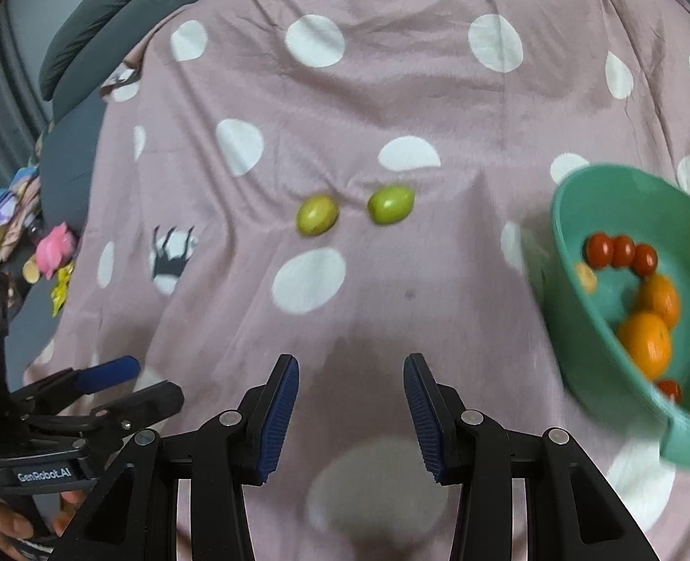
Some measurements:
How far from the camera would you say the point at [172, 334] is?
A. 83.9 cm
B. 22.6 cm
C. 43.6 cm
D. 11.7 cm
B
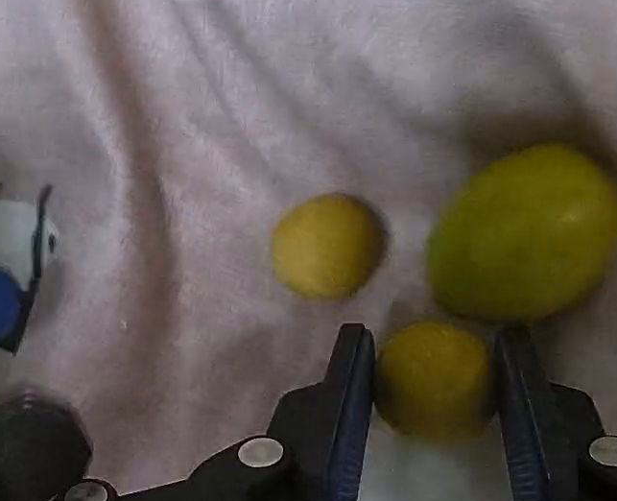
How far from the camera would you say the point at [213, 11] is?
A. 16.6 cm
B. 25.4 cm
A
